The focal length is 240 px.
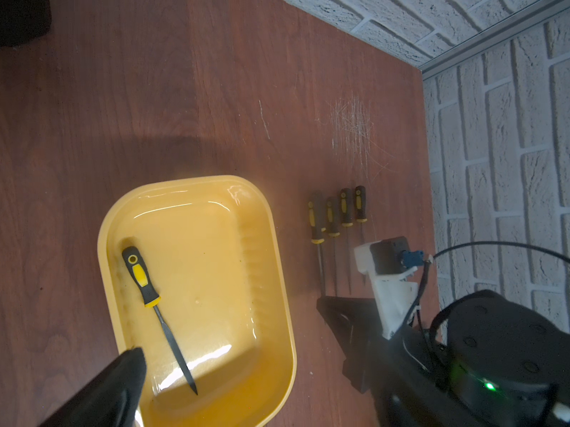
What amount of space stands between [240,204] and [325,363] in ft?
0.944

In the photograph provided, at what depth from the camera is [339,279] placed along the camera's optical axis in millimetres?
424

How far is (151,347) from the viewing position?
23.8cm

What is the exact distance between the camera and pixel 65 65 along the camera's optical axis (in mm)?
213

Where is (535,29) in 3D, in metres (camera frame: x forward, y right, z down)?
(0.544, 0.492, -0.342)

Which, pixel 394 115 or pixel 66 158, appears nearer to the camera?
pixel 66 158

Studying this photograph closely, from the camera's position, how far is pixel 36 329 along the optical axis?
0.616 ft

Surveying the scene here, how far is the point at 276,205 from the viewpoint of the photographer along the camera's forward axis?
0.352 m

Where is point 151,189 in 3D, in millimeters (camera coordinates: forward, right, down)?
(198, -117, -20)

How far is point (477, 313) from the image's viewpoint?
0.615 ft

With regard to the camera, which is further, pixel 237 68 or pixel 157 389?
pixel 237 68

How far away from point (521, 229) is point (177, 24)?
740mm

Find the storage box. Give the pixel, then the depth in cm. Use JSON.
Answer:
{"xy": [281, 296], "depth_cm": 27.1}

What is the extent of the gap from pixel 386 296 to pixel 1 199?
1.200ft

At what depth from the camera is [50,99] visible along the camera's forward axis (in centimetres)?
20.4

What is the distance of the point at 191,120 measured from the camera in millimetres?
284

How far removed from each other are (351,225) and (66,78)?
42.6 centimetres

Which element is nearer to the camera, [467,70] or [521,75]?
[521,75]
